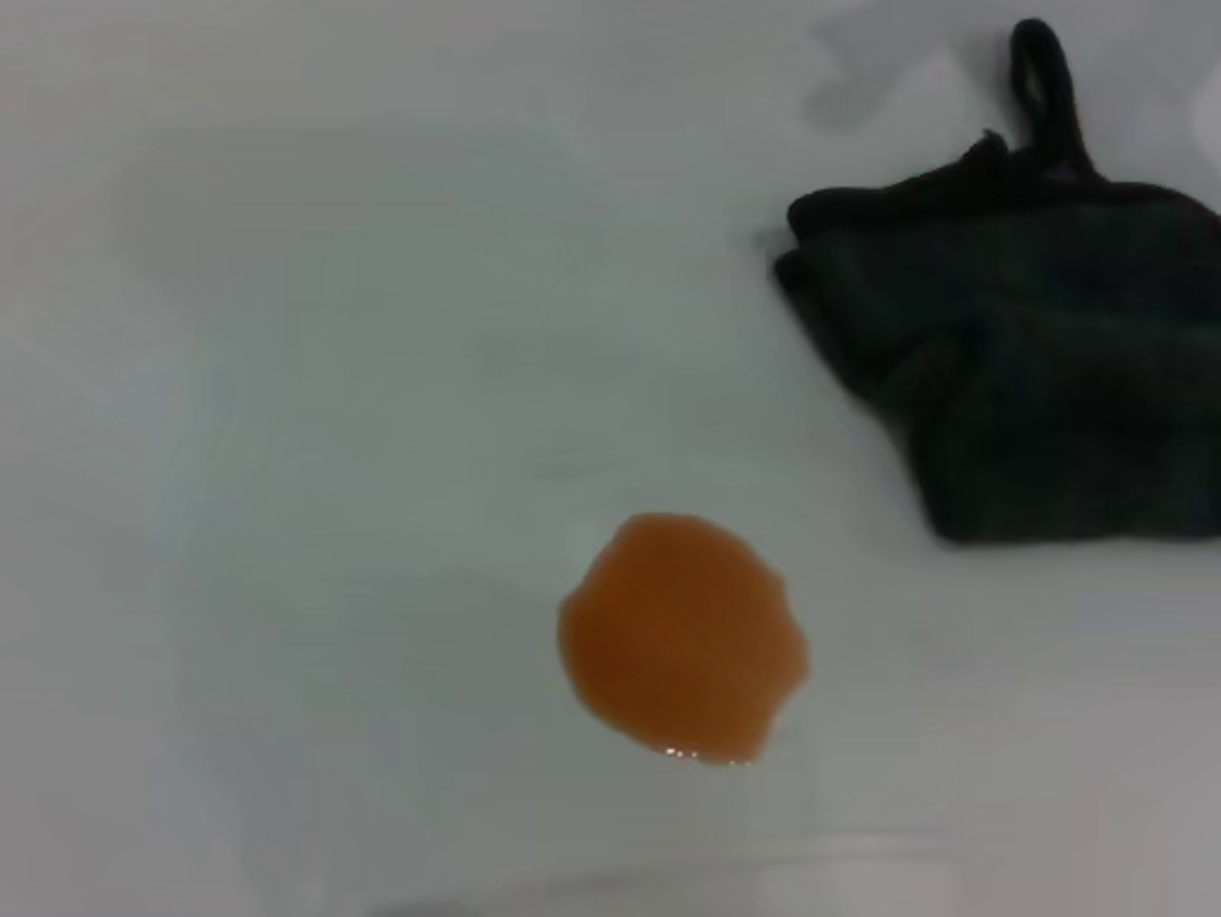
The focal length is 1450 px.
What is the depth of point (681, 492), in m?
0.299
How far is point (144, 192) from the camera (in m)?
0.312
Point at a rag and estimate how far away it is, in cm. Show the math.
Position in the image: (1028, 355)
Edges: (917, 174), (1208, 536)
Span in pixels = sqrt((1208 - 917)^2 + (536 - 174)^2) = 464 px
Real span ≈ 10.1 cm
Distance = focal length * real span / span in pixels = 1450 * 10.1 / 464 = 31.6 cm
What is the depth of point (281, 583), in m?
0.274
